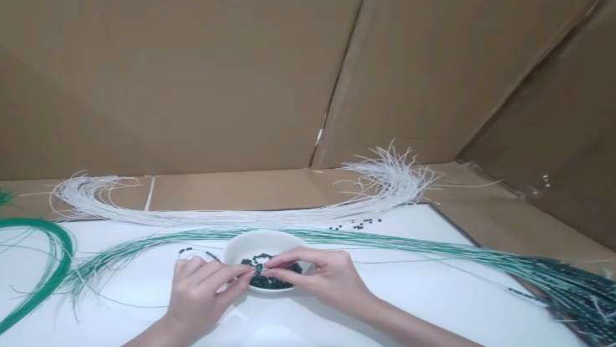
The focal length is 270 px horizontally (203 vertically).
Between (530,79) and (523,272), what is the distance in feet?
1.493

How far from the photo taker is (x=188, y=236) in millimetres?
366

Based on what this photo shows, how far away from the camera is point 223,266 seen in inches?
9.14

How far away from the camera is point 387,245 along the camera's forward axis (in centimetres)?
42.8

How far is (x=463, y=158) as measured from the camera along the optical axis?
0.769 meters

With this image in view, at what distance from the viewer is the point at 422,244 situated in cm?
45.0

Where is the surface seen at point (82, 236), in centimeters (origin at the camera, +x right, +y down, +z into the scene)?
(-34.1, 12.0, 32.0)

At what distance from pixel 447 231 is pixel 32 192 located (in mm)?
745

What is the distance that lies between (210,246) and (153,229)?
10.5 cm

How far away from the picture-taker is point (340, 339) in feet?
0.864

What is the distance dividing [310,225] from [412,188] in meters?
0.219

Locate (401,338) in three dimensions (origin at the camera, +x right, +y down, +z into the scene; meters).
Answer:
(0.084, 0.195, 0.239)

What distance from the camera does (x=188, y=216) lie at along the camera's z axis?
39.6 centimetres

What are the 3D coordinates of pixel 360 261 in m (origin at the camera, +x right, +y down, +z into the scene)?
(0.071, 0.162, 0.381)

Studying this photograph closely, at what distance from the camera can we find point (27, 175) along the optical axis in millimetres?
957

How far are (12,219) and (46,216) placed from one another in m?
0.055

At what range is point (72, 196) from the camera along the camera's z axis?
38.2cm

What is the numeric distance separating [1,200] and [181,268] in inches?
17.32
